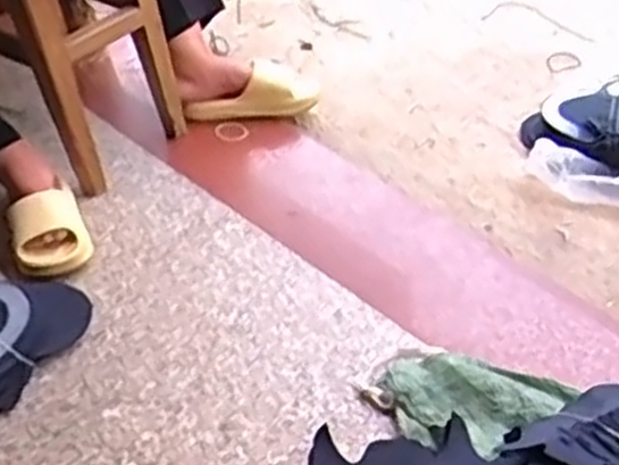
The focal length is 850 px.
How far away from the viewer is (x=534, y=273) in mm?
1265

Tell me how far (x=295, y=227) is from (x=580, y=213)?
484 millimetres

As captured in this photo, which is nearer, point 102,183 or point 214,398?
point 214,398

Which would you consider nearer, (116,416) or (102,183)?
(116,416)

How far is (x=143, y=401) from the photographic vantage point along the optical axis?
44.00 inches

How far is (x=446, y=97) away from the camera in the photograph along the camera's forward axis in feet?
5.605

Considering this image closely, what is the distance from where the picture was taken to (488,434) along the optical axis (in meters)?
1.002

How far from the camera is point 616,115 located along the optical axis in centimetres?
148.4

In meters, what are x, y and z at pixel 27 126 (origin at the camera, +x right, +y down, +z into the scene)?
(-0.485, -0.181, 1.623)

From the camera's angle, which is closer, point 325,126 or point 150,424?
point 150,424

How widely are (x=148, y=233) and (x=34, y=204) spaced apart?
6.49 inches

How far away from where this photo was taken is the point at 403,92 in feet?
5.662

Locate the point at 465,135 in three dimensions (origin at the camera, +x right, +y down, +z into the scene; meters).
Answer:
(0.293, -0.182, 1.589)

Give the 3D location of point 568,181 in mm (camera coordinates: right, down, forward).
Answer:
(448, -91, 1435)

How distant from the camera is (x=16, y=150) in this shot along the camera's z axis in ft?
4.538

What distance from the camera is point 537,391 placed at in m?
1.035

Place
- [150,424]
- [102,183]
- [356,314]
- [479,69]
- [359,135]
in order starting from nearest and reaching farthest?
1. [150,424]
2. [356,314]
3. [102,183]
4. [359,135]
5. [479,69]

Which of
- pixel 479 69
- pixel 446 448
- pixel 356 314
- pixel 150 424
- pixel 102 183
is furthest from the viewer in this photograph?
pixel 479 69

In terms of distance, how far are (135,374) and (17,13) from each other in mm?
530

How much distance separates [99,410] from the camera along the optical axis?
3.651 ft

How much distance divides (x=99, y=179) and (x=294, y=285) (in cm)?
39.3

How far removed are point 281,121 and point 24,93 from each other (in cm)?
53.3

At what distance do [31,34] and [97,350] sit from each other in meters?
0.459
